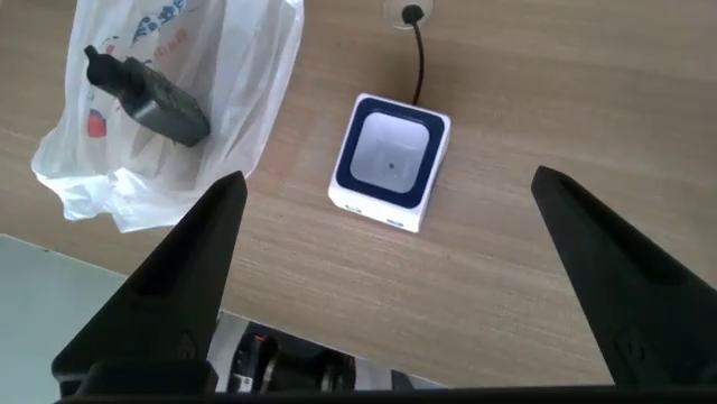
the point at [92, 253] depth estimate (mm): 440
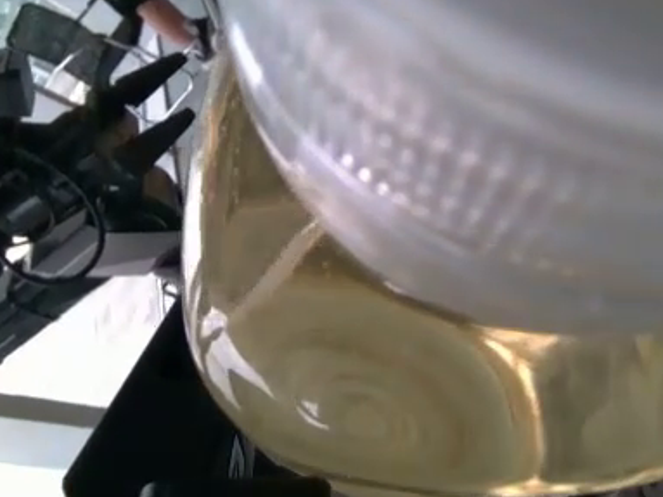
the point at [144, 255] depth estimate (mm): 474
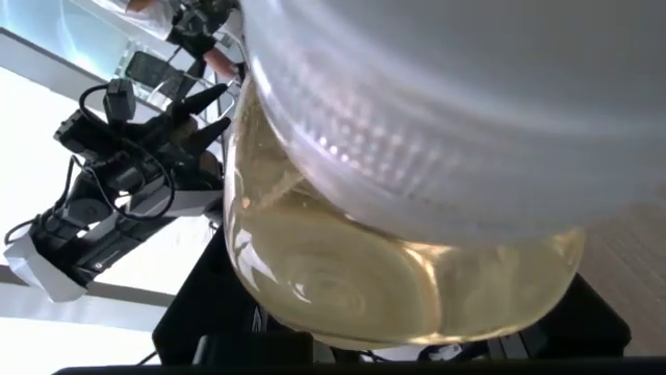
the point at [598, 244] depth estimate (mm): 334
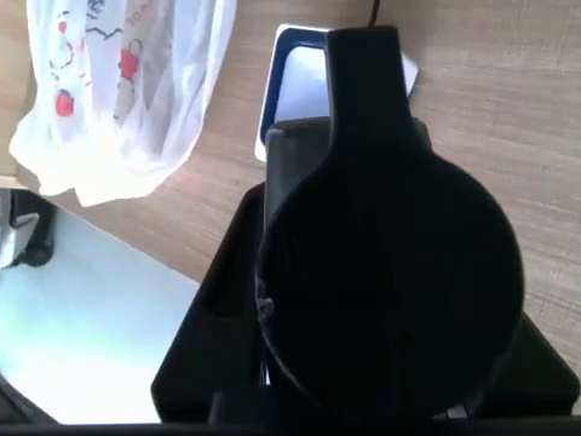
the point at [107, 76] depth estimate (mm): 455
